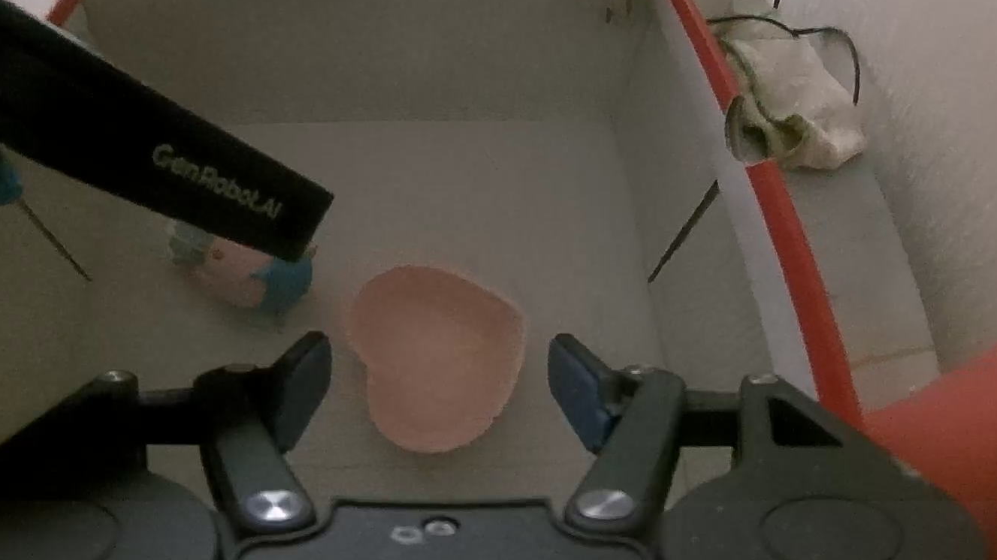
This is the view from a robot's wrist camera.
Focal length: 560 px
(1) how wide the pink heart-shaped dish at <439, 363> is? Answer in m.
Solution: 0.066 m
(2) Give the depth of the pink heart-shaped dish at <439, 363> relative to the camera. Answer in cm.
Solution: 20.1 cm
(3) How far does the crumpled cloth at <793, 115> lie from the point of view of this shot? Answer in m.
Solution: 0.285 m
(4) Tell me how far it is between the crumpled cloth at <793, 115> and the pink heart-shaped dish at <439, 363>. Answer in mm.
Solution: 254 mm
